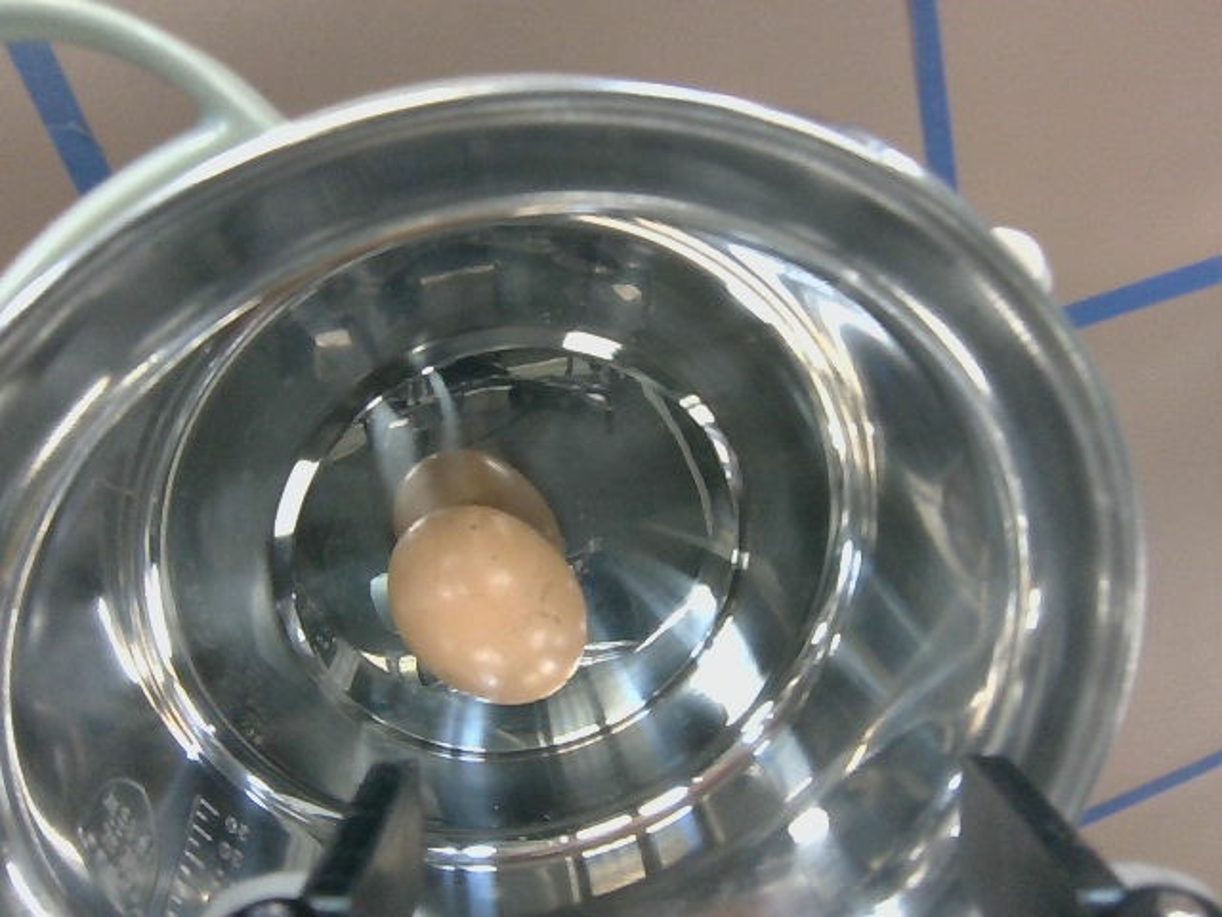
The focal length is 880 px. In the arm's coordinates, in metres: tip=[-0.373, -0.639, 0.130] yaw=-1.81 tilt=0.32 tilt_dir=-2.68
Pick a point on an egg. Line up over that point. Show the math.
Egg: pixel (485, 597)
Where the gripper would land: (578, 527)
Offset right in the image ≈ -0.031 m
Offset up in the image ≈ 0.003 m
Image right, in the arm's axes = (cos(yaw), sin(yaw)) = (cos(-1.81), sin(-1.81)) = (-0.237, -0.972)
Image up, in the arm's axes = (-sin(yaw), cos(yaw)) = (0.972, -0.237)
Move = offset right · image right + offset up · image up = -0.031 · (-0.237, -0.972) + 0.003 · (0.972, -0.237) = (0.010, 0.029) m
New position = tip + move = (-0.373, -0.639) + (0.010, 0.029) = (-0.363, -0.610) m
Distance to move = √(0.010² + 0.029²) = 0.031 m
Lined up already (within 0.02 m)? 0.031 ≥ 0.02, so no
